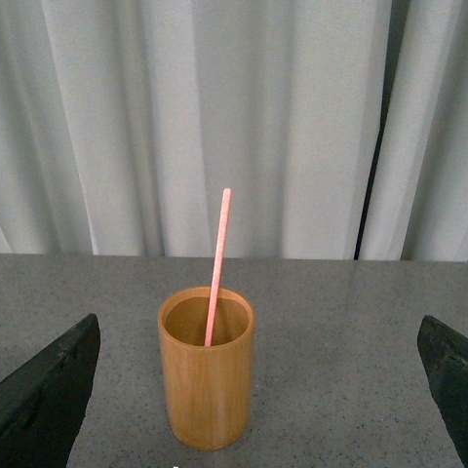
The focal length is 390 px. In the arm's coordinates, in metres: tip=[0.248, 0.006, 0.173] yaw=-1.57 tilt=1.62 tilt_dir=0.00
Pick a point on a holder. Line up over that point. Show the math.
Holder: pixel (205, 386)
Where the gripper would land: below the image
Offset right in the image ~ -0.025 m
Offset up in the image ~ 0.143 m
Image right, in the arm's axes = (cos(yaw), sin(yaw)) = (cos(-1.57), sin(-1.57)) = (0.001, -1.000)
Image up, in the arm's axes = (-sin(yaw), cos(yaw)) = (1.000, 0.001)
Move = offset right * image right + offset up * image up = -0.025 * (0.001, -1.000) + 0.143 * (1.000, 0.001) = (0.143, 0.025) m
Goal = tip + move = (0.248, 0.006) + (0.143, 0.025) = (0.391, 0.031) m
Distance to move = sqrt(0.143**2 + 0.025**2) = 0.145 m
Lined up to begin with (within 0.02 m)? 0.145 >= 0.02, so no
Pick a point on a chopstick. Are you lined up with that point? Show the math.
Chopstick: pixel (216, 264)
Where the gripper would land: below the image
Offset right in the image ~ -0.014 m
Offset up in the image ~ 0.222 m
Image right, in the arm's axes = (cos(yaw), sin(yaw)) = (cos(-1.57), sin(-1.57)) = (0.001, -1.000)
Image up, in the arm's axes = (-sin(yaw), cos(yaw)) = (1.000, 0.001)
Move = offset right * image right + offset up * image up = -0.014 * (0.001, -1.000) + 0.222 * (1.000, 0.001) = (0.222, 0.014) m
Goal = tip + move = (0.248, 0.006) + (0.222, 0.014) = (0.470, 0.020) m
Distance to move = sqrt(0.222**2 + 0.014**2) = 0.222 m
Lined up (within 0.02 m)? 0.222 >= 0.02, so no
